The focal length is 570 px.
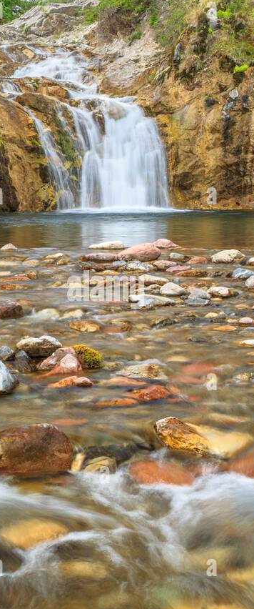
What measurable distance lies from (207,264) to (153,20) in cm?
2621

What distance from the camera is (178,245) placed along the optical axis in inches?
388

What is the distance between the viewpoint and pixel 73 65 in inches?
1207

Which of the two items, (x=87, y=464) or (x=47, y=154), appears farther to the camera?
(x=47, y=154)

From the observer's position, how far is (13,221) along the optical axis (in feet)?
48.7

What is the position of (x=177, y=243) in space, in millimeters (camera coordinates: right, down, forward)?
(895, -1085, 10285)

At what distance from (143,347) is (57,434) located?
159cm

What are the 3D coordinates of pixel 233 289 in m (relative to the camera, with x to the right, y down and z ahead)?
(1.12, -0.16, 6.06)

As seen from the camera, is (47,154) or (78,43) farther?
(78,43)

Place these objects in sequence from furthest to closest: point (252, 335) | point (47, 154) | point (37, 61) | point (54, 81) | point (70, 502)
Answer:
point (37, 61) → point (54, 81) → point (47, 154) → point (252, 335) → point (70, 502)

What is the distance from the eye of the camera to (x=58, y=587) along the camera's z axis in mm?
1737

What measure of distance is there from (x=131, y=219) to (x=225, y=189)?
24.0 feet

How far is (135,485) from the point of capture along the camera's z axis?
7.72 ft

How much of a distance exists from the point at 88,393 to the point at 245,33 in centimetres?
2191

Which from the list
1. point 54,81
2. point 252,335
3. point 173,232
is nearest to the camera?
point 252,335

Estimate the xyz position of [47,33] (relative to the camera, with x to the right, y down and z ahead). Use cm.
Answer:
(-539, -1820, 3898)

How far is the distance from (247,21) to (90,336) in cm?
2114

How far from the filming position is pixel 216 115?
865 inches

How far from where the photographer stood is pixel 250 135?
2148cm

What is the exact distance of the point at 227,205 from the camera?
2206 centimetres

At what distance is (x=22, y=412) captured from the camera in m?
2.90

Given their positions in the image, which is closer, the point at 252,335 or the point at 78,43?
the point at 252,335

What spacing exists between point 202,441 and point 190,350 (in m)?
1.35
